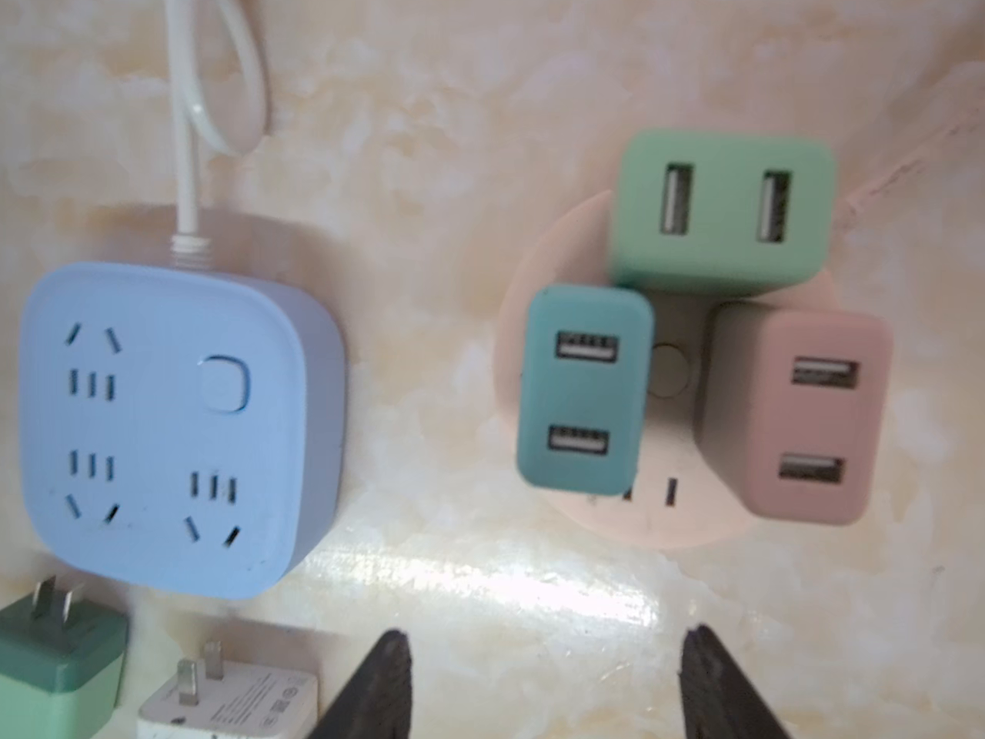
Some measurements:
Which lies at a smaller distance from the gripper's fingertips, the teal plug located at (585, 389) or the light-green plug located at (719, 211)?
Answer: teal plug
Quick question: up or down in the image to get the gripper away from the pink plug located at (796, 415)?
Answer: down
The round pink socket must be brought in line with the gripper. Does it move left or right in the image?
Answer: left
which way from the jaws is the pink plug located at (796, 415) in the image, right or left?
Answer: right
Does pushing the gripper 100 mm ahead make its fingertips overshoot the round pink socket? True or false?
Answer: True
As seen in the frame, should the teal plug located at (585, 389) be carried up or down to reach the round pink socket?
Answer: down
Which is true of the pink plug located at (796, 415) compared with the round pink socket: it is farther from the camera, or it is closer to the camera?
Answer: closer
